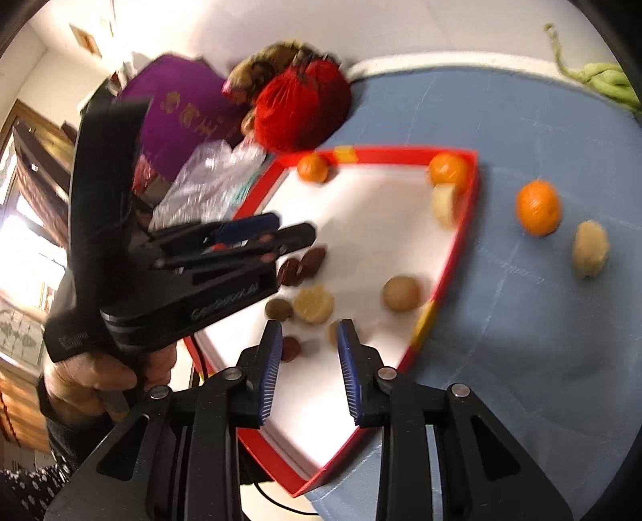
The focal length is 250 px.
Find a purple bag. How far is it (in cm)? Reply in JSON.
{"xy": [190, 113], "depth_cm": 39.5}
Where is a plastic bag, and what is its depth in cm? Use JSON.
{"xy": [210, 187], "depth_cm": 37.9}
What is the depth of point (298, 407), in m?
0.161
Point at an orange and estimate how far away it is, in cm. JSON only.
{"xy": [313, 167], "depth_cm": 25.2}
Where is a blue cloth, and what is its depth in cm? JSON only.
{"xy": [502, 303], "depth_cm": 11.4}
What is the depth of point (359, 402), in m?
0.068
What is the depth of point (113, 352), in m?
0.078
